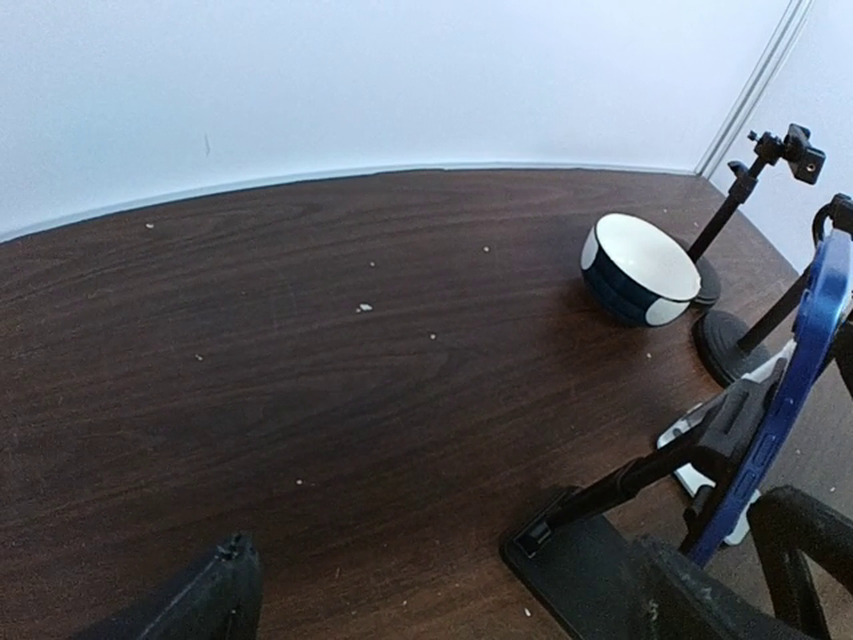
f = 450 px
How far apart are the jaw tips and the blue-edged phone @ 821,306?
I'd put it at 10.4 cm.
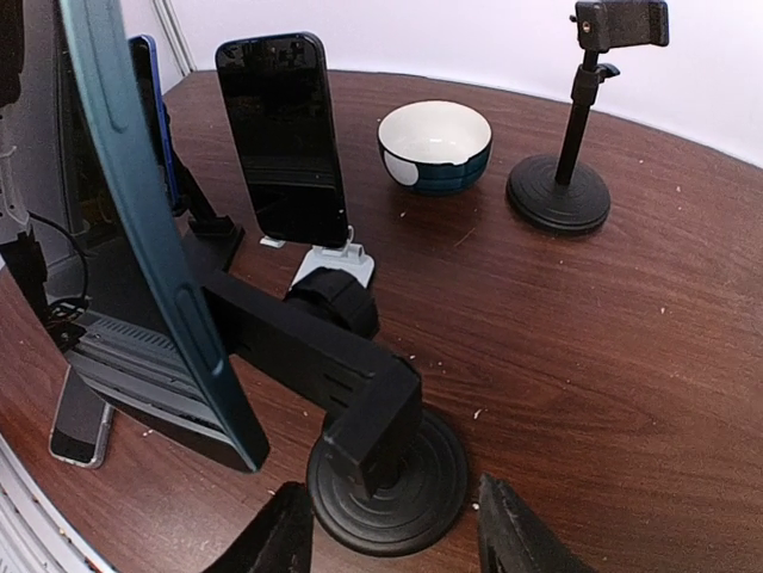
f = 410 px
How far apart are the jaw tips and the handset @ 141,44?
I'd put it at 32.3 cm.
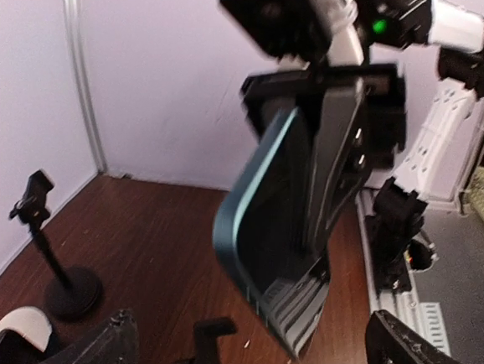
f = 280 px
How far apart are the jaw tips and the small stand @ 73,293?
I'd put it at 43.4 cm.
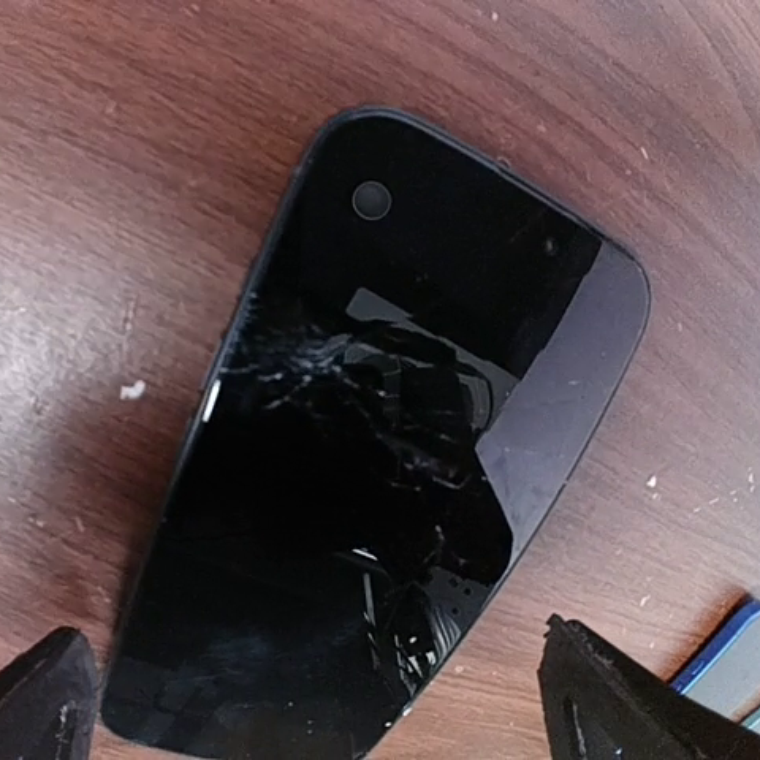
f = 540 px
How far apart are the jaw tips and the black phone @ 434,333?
I'd put it at 6.5 cm.
